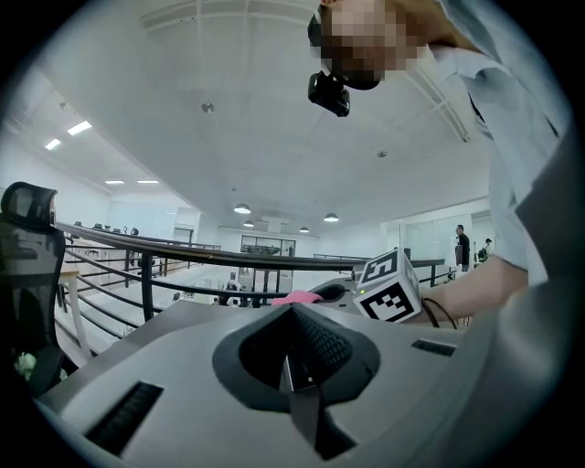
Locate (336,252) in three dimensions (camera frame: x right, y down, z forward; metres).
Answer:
(1.995, 0.841, 6.082)

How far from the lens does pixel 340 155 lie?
3229mm

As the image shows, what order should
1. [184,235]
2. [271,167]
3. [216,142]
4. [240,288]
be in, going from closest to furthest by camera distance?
[216,142] → [271,167] → [184,235] → [240,288]

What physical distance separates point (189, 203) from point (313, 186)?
13.327ft

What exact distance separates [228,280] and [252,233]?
358.8 centimetres

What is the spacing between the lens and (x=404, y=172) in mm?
3229

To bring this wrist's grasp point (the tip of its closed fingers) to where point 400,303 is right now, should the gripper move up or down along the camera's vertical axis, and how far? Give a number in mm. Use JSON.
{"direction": "down", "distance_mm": 28}

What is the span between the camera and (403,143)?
234.2cm

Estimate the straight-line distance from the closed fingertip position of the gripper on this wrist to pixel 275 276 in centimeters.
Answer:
862.0

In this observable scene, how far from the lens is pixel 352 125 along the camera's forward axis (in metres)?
2.281

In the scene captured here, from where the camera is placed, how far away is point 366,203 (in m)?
4.562

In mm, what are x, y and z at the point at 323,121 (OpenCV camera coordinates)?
(609, -2289, 2295)

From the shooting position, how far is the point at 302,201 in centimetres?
601.6

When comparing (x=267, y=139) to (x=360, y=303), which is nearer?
(x=360, y=303)

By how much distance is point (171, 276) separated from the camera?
2.820 meters

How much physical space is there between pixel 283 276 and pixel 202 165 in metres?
6.999

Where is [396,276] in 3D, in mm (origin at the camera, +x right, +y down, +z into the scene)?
(115, 47, 130)

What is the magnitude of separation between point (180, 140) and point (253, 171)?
2.333 metres

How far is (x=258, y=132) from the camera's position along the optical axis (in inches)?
104.86

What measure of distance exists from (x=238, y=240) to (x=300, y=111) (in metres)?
5.853

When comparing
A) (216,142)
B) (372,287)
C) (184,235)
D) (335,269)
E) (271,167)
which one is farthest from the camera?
(184,235)

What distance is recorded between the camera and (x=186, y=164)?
8.404 feet

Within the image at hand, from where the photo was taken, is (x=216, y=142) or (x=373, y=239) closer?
(x=216, y=142)

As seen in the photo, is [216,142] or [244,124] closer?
[244,124]

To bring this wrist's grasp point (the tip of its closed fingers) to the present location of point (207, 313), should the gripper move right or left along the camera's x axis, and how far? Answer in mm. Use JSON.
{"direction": "left", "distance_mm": 382}

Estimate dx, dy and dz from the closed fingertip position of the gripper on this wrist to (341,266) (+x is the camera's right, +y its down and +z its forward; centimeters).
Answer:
(31.5, 16.1, 76.9)

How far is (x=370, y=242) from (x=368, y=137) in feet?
11.891
